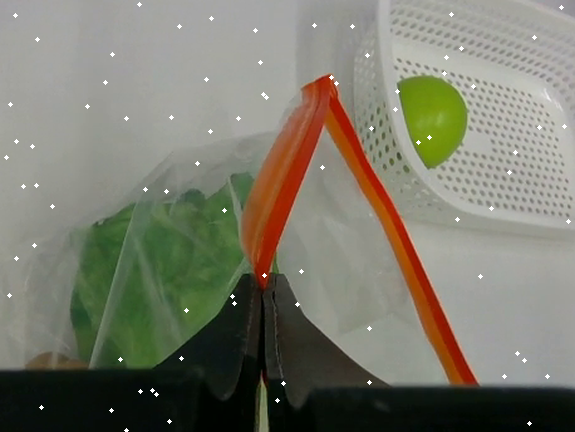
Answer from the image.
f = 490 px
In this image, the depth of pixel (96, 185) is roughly 34 cm.
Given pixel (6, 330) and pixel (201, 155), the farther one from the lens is pixel (201, 155).
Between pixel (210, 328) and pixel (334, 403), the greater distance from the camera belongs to pixel (210, 328).
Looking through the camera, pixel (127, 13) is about 40 cm away.
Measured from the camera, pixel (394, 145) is 39 cm away.
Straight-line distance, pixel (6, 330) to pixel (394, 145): 30 cm.
